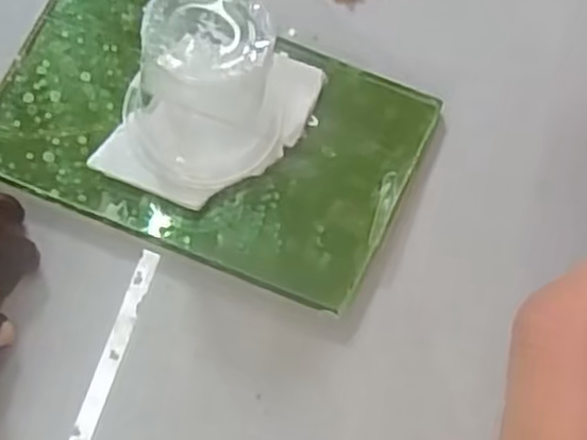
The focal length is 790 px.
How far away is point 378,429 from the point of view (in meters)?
0.181

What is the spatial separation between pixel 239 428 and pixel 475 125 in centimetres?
10.1

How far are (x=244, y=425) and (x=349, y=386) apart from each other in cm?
2.6

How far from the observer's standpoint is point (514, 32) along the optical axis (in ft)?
0.756

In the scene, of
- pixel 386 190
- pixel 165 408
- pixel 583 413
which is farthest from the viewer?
pixel 386 190

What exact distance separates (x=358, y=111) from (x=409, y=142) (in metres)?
0.015

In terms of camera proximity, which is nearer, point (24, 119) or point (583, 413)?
point (583, 413)

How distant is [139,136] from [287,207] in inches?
1.58

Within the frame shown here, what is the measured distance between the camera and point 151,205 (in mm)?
187

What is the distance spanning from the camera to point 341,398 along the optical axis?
0.182m

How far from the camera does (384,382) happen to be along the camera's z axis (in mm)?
185

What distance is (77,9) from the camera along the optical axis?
0.676ft

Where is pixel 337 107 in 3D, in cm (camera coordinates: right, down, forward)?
(1.1, -2.8, 20.6)

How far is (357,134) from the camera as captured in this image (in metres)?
0.203

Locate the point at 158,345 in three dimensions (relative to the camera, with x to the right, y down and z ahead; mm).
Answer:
(-31, 29, 181)

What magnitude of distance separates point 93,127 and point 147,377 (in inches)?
2.50

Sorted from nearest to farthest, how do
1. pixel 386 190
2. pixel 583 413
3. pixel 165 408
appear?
pixel 583 413 → pixel 165 408 → pixel 386 190

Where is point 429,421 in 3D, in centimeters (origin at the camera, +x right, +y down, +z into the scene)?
(3.0, 4.6, 18.3)

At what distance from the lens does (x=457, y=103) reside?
0.219 meters

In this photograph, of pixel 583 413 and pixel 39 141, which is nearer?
pixel 583 413

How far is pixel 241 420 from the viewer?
0.582 feet

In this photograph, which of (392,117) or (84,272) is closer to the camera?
(84,272)

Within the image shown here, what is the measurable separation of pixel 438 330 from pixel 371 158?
45 mm
